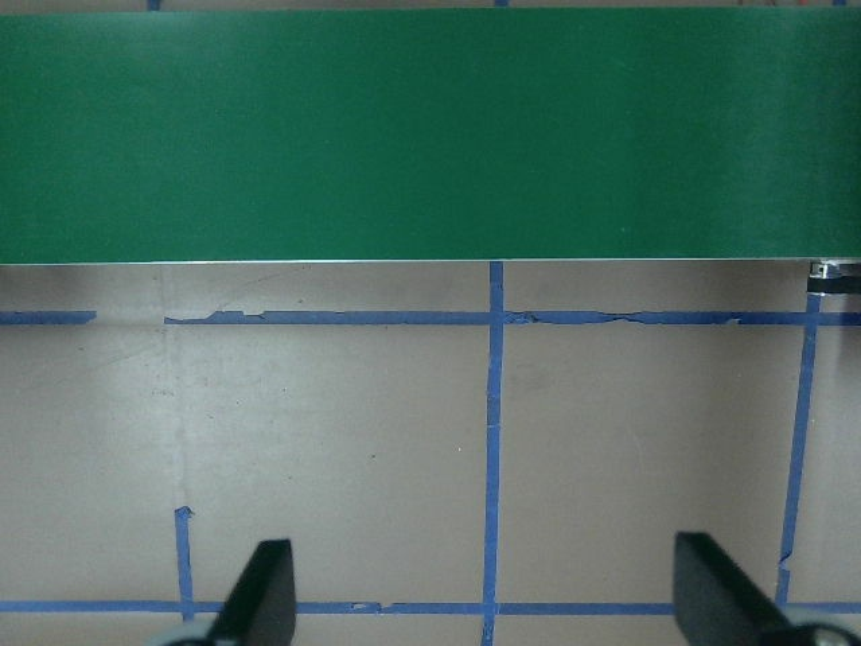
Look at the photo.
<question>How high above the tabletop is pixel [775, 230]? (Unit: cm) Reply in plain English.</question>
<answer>Its height is 7.1 centimetres.</answer>
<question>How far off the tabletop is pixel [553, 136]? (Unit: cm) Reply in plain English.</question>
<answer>Its height is 6.7 centimetres.</answer>
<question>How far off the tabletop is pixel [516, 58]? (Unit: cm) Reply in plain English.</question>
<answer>Its height is 6.7 centimetres.</answer>
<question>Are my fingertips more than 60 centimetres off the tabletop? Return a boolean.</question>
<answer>false</answer>
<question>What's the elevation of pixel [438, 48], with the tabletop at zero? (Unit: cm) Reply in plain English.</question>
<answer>It's 6.7 centimetres up.</answer>
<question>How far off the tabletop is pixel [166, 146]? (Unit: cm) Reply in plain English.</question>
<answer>It's 6.7 centimetres up.</answer>
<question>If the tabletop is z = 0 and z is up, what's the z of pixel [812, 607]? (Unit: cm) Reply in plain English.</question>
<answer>It's 0.0 centimetres up.</answer>
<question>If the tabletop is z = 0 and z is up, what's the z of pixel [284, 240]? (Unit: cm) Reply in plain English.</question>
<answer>It's 6.9 centimetres up.</answer>
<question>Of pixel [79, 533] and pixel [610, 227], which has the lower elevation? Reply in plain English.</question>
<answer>Pixel [79, 533] is lower.</answer>
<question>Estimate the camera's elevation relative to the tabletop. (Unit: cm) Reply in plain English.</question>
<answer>The camera is at 46.5 centimetres.</answer>
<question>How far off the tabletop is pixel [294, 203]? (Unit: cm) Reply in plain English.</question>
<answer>Its height is 6.8 centimetres.</answer>
